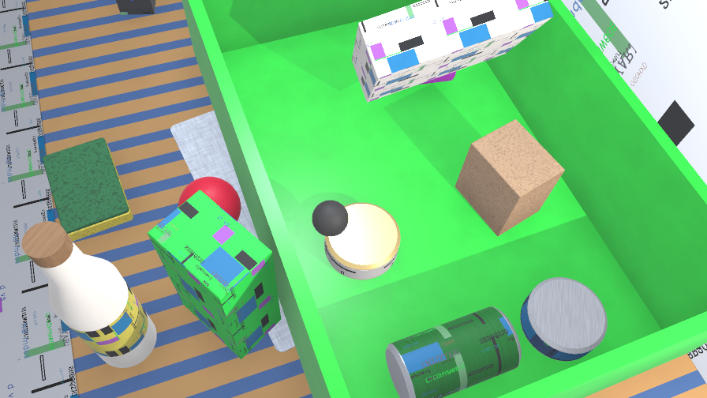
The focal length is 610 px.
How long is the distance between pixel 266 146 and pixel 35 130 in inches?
52.80

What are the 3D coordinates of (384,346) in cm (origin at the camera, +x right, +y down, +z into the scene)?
(3.3, 15.7, 64.6)

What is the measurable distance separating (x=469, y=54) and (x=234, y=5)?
319mm

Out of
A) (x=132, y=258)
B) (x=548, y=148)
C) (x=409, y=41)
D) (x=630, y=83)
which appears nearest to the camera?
(x=409, y=41)

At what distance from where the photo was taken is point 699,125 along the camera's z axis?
2.531 ft

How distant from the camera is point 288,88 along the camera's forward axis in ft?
2.695

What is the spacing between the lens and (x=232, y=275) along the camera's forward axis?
1.636 ft

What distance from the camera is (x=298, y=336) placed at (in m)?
0.565

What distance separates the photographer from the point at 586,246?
0.722m

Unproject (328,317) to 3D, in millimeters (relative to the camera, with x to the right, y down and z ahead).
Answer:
(-27, 128, 660)

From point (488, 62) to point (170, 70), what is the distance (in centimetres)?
44.5

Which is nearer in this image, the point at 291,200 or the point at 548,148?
the point at 291,200

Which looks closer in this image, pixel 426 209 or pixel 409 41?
pixel 409 41

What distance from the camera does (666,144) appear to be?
1.954 feet

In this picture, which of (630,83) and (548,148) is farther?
(630,83)

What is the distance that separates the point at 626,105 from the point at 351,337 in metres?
0.375

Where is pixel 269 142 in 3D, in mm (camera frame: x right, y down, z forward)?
(-107, -72, 774)

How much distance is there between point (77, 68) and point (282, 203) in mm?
354

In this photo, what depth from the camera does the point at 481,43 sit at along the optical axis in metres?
0.623

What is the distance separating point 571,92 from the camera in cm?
70.3

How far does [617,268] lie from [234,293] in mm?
457

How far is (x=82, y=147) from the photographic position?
728 millimetres

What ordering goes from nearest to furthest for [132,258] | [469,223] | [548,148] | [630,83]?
[132,258], [469,223], [548,148], [630,83]
